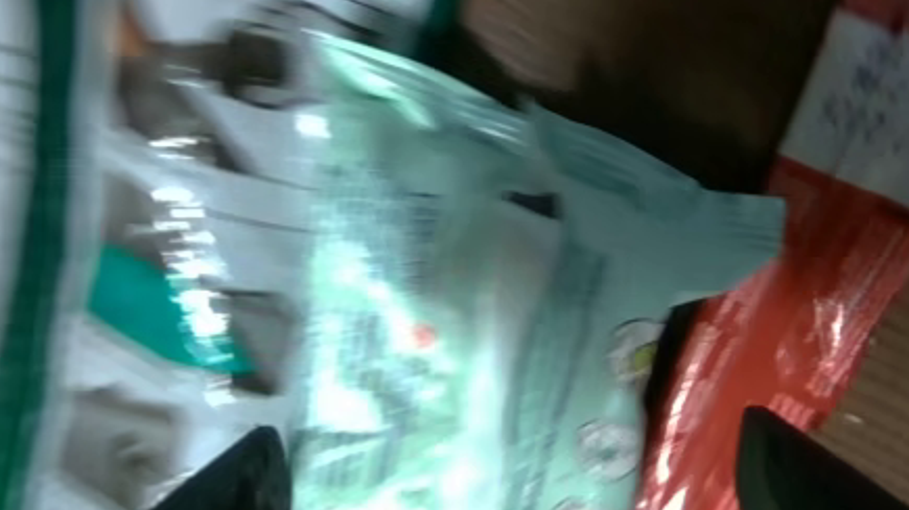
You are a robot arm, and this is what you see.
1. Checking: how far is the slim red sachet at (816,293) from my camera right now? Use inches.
4.6
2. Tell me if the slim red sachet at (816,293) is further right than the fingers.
Yes
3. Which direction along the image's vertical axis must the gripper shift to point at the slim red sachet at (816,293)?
up
